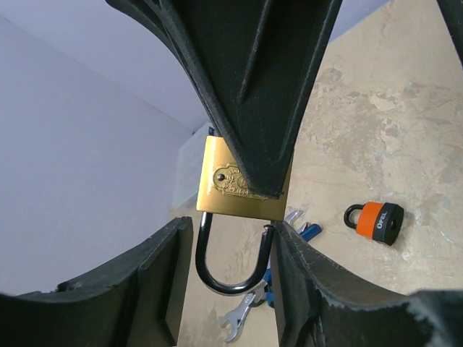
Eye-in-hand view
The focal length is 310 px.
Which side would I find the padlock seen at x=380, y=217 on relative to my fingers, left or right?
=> right
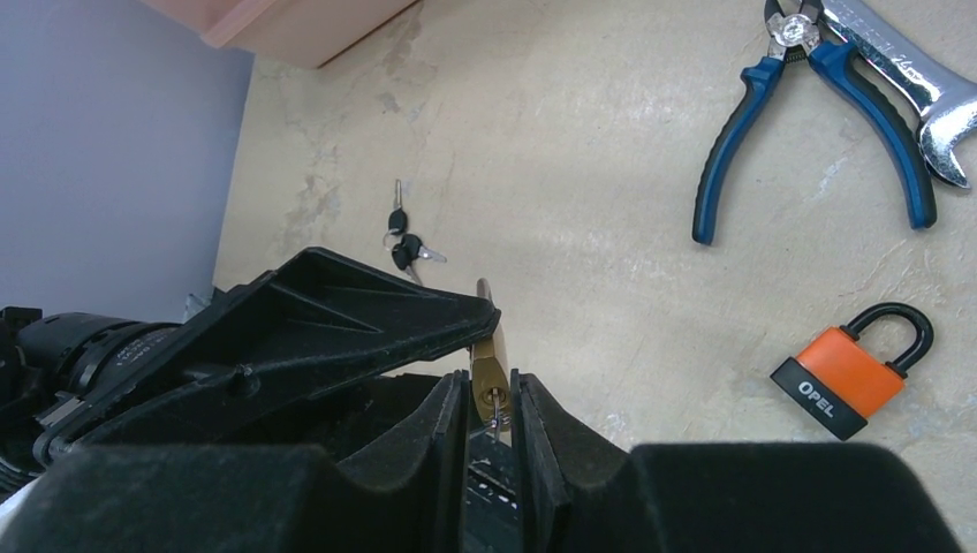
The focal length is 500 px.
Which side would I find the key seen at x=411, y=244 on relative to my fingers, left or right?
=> left
